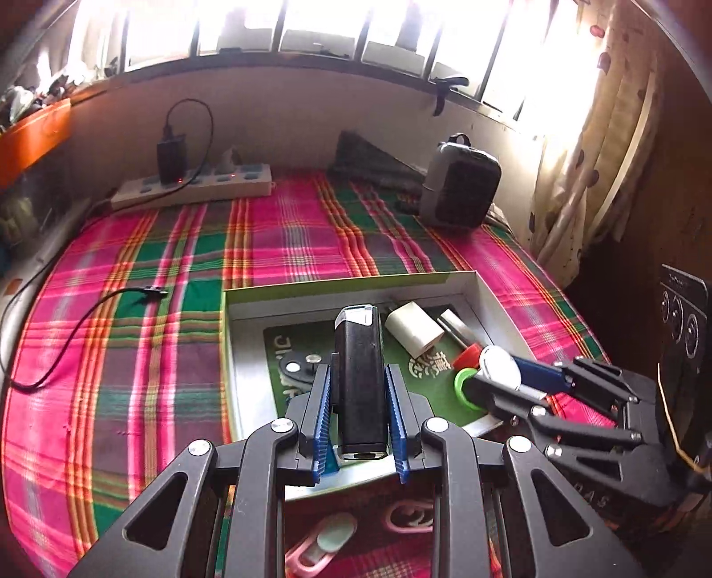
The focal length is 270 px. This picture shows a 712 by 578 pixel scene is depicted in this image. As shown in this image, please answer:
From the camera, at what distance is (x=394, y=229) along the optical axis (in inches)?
14.42

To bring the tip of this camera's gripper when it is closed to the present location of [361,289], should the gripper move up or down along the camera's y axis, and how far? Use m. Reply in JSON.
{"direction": "up", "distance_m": 0.046}

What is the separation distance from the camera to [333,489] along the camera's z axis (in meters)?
0.113

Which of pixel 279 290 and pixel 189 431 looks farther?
pixel 279 290

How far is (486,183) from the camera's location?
34.3cm

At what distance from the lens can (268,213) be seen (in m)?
0.332

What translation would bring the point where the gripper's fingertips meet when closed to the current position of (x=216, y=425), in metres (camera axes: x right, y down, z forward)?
(-0.091, 0.047, 0.021)

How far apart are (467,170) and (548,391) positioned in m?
0.307

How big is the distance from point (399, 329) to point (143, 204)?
378 millimetres

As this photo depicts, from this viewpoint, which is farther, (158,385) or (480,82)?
(480,82)

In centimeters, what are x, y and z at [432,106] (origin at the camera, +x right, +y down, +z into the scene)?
(14.9, -37.9, 41.6)

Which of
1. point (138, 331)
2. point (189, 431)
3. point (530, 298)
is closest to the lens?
point (189, 431)

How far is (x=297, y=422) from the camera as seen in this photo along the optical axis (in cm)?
8.2

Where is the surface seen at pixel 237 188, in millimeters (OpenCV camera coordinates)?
(-165, -160, 337)

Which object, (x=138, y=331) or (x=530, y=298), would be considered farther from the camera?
(x=530, y=298)

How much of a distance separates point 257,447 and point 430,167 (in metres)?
0.385

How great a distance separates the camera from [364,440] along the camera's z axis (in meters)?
0.093

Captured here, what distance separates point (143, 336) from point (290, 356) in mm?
133

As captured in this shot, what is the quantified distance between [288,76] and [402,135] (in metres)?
0.240

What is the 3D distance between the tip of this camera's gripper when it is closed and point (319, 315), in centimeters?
10.6

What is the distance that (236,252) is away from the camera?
0.265 meters

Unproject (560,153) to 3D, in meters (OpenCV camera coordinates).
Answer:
(0.456, -0.330, 0.413)

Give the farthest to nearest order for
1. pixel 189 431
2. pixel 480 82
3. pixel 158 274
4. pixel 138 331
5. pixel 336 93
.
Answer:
pixel 480 82, pixel 336 93, pixel 158 274, pixel 138 331, pixel 189 431

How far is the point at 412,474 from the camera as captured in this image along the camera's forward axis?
0.211 ft

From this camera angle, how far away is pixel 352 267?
28.8 cm

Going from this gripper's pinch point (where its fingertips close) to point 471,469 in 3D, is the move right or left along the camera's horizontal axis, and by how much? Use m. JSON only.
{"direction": "right", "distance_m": 0.031}
